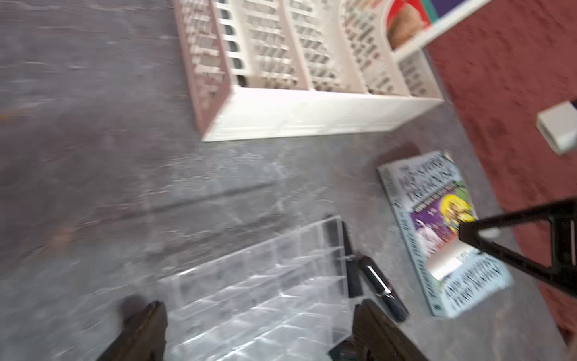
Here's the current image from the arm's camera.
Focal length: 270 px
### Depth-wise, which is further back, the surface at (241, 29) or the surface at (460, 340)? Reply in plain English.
The surface at (460, 340) is more distant.

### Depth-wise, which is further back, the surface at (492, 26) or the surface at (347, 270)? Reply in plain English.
The surface at (492, 26) is more distant.

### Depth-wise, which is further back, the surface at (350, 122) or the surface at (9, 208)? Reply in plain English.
The surface at (350, 122) is more distant.

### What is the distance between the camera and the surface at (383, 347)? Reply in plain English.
Approximately 8.1 cm.

